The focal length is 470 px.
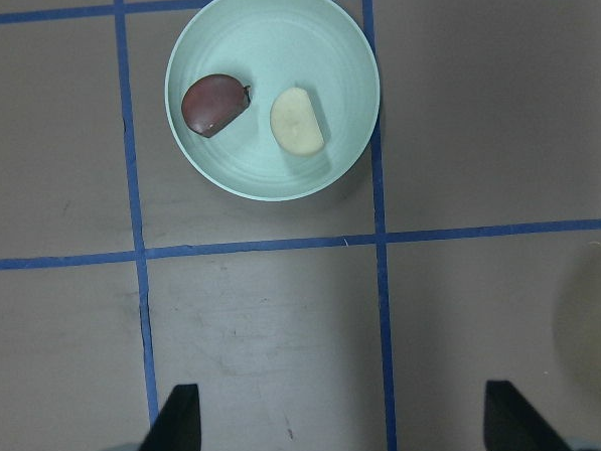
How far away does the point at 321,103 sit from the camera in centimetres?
45.4

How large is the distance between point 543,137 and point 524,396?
26.1cm

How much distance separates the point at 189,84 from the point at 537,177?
0.353m

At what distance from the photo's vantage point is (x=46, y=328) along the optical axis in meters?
0.476

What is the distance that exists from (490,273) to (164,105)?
0.365 m

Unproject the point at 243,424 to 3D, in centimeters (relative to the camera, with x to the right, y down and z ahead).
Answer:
(-5.9, 20.4, 47.9)

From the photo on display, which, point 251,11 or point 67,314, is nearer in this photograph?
point 251,11

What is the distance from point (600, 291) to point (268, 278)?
334 millimetres

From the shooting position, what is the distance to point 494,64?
45.2 centimetres

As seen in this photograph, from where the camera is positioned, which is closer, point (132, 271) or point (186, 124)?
point (186, 124)

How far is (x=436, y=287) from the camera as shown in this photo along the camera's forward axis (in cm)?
46.7

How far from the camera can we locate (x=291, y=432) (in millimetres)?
479

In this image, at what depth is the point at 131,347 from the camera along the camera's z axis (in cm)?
47.6

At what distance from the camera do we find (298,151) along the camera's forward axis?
42.1 cm

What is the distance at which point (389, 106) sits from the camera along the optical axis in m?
0.456

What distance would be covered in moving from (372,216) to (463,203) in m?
0.091

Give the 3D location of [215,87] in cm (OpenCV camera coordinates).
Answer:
(-7.6, -12.5, 41.9)

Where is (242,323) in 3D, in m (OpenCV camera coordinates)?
(-0.059, 0.099, 0.472)

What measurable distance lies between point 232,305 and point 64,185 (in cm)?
20.5

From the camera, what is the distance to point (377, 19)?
1.480ft
